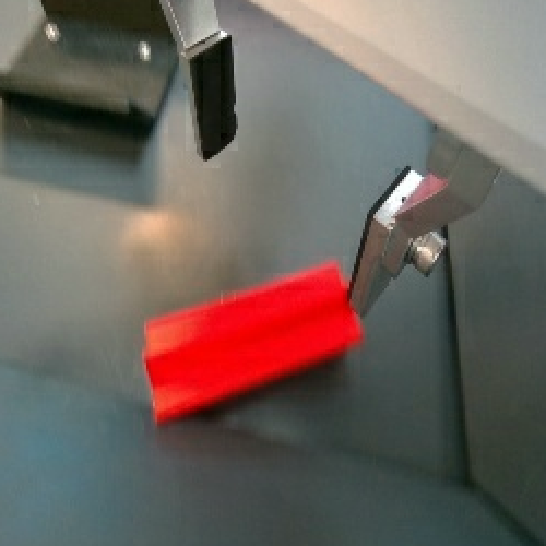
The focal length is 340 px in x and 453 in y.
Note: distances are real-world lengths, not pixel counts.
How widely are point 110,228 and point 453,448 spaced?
0.21 metres

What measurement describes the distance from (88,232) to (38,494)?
0.414 ft

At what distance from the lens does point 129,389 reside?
172 mm

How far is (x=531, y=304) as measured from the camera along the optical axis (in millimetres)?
165

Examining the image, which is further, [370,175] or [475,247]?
[370,175]

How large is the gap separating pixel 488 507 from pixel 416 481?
0.098 feet

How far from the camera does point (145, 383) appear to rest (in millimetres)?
174

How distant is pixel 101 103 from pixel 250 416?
6.40 inches

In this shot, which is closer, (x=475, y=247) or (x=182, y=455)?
(x=182, y=455)

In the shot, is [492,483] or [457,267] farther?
[457,267]

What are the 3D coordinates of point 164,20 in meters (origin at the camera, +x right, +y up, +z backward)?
(-0.086, 0.150, -0.266)

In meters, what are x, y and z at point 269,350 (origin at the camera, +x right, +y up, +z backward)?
(-0.002, -0.027, -0.160)

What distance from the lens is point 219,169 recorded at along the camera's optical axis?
0.23 metres

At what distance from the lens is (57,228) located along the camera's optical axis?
20.6 centimetres

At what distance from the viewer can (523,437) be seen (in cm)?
14.8

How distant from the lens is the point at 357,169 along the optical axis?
0.792ft

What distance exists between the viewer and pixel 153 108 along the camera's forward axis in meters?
0.24

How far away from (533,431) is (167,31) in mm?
306

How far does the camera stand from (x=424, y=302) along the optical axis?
203mm

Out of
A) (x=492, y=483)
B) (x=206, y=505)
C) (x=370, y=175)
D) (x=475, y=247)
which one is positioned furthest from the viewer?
(x=370, y=175)

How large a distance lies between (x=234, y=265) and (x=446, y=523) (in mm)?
139

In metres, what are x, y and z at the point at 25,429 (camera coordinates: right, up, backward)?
(-0.098, -0.047, -0.132)

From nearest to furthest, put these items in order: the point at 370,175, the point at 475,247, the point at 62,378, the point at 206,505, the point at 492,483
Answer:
the point at 206,505 → the point at 492,483 → the point at 62,378 → the point at 475,247 → the point at 370,175
